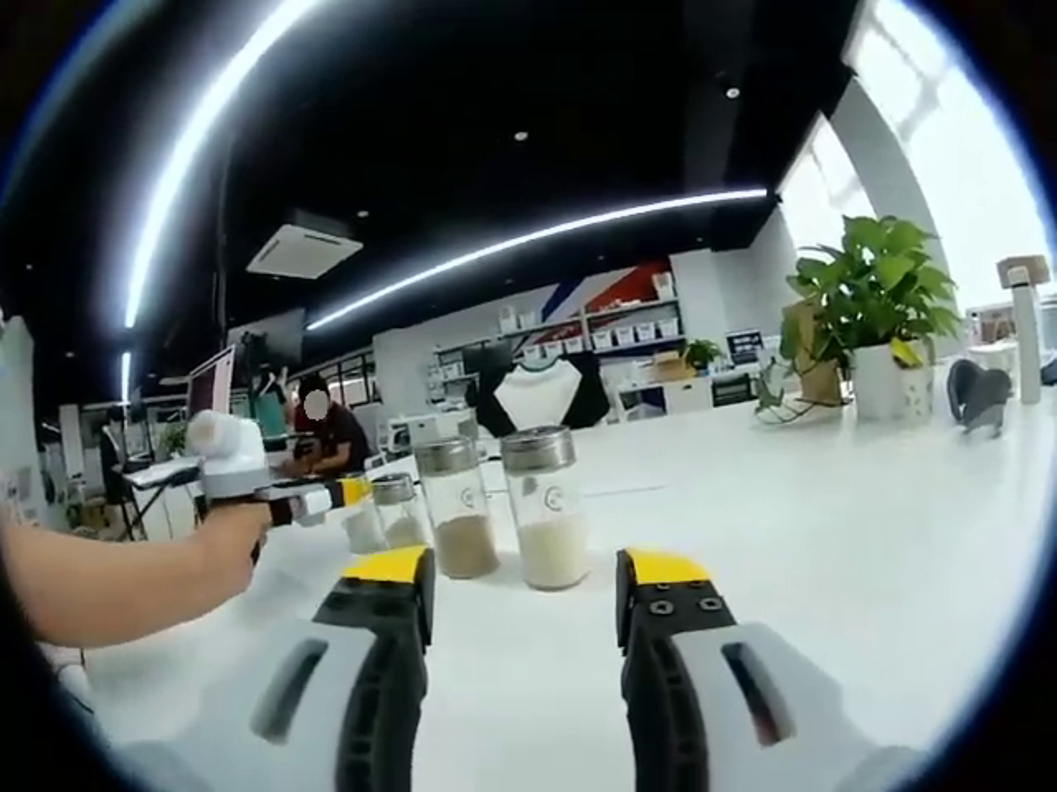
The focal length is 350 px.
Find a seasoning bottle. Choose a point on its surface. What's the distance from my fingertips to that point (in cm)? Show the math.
Where the fingertips would meet: pixel (553, 536), depth ≈ 12.8 cm
Seasoning bottle: pixel (537, 454), depth ≈ 24.1 cm
Ahead = object depth - fingertip depth = 24.1 - 12.8 = 11.3 cm
Right of the fingertips ≈ -0.2 cm
Down from the fingertips ≈ -1.4 cm
Straight-line distance = √(ahead² + right² + down²) = √(11.3² + (-0.2)² + (-1.4)²) = 11.4 cm
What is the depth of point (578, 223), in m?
3.531
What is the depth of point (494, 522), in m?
0.416
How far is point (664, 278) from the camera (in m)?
4.680
